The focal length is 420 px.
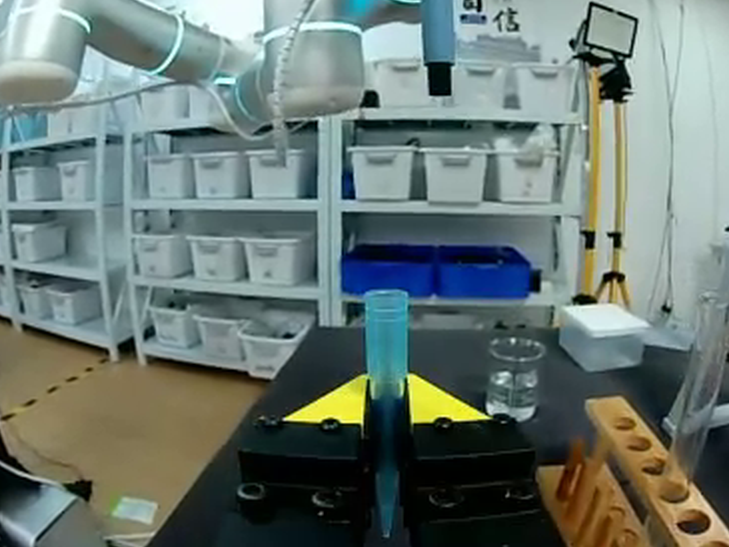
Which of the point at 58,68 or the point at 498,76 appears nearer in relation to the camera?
the point at 58,68

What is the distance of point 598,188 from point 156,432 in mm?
2187

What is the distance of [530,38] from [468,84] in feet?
2.68

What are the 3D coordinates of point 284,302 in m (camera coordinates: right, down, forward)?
(-0.444, 0.164, 2.319)

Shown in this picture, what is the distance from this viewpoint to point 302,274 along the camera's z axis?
6.891 ft

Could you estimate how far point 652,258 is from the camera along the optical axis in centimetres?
219.0

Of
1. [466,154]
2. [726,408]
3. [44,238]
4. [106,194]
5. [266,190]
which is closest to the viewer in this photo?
[726,408]

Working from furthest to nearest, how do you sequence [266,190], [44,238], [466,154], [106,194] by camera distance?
1. [44,238]
2. [106,194]
3. [266,190]
4. [466,154]

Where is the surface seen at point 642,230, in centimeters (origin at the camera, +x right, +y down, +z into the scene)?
(169.6, -22.3, 217.3)

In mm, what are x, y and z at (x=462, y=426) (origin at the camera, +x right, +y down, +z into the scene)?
(22, 36, 91)

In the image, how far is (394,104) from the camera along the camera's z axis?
5.793 feet

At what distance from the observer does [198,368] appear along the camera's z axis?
7.362ft

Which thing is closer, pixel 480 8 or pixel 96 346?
pixel 480 8

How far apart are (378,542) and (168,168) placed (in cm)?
219.2

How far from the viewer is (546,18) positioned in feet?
6.67

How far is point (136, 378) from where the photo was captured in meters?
2.06

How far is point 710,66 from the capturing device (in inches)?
74.25

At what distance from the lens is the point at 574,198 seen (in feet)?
6.78

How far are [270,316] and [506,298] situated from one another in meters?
1.22

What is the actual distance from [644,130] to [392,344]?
107.69 inches

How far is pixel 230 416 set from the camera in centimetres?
179.2

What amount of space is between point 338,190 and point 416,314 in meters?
0.80

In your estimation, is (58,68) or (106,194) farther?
(106,194)
